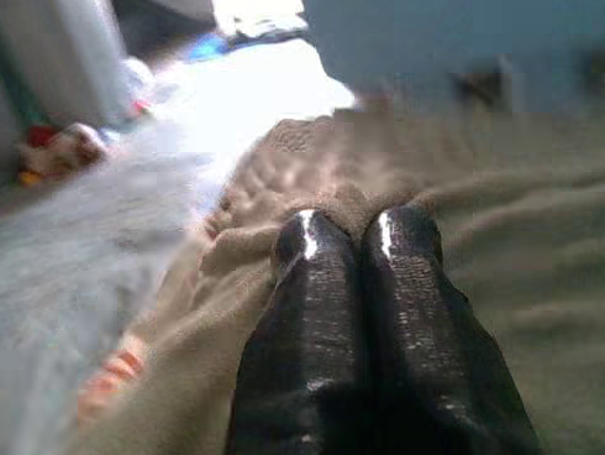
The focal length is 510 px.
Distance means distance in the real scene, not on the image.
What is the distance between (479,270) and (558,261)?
16 mm

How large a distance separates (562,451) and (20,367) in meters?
1.014

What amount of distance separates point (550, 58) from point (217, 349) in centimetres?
35.3

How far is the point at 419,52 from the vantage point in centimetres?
35.6

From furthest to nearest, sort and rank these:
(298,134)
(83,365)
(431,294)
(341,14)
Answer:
(83,365), (341,14), (298,134), (431,294)

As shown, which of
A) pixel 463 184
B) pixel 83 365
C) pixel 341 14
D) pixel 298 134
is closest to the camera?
pixel 463 184

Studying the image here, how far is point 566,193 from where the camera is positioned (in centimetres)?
11.8

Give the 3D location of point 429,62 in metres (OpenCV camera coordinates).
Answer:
(0.092, -0.119, 0.360)

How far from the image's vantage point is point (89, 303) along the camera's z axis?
1.005m

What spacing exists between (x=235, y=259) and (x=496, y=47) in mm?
303

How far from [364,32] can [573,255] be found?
0.286m

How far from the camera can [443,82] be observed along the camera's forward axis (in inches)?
14.42

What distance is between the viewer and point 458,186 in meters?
0.131

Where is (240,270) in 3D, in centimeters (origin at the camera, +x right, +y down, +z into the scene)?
(-1.6, 1.1, 13.0)

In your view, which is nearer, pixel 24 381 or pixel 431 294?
pixel 431 294

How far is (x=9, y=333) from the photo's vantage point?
98.8 centimetres

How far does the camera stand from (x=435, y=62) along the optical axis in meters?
0.360

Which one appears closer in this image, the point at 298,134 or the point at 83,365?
the point at 298,134

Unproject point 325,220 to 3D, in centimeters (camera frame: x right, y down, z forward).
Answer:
(0.5, -0.1, 10.0)

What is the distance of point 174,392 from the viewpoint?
90 mm

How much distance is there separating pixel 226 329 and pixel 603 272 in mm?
77

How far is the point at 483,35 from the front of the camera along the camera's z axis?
13.71 inches

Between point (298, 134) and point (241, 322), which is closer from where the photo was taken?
point (241, 322)
